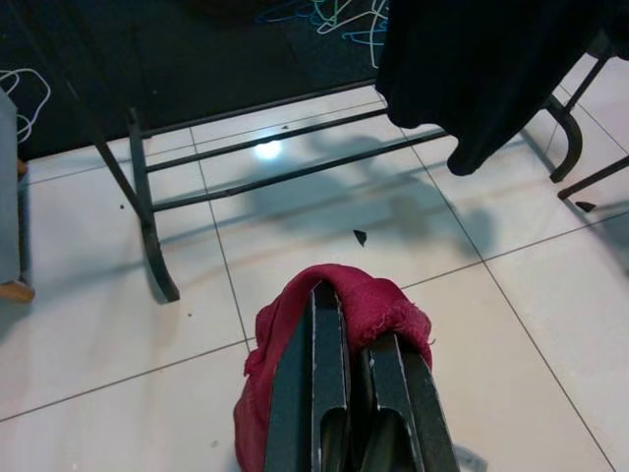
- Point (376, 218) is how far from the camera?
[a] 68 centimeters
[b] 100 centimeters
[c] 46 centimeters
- b
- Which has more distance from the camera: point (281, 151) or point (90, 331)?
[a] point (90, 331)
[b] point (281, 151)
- b
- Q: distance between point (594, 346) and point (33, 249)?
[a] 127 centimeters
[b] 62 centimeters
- a
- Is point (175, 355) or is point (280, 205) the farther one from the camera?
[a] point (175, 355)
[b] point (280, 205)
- b
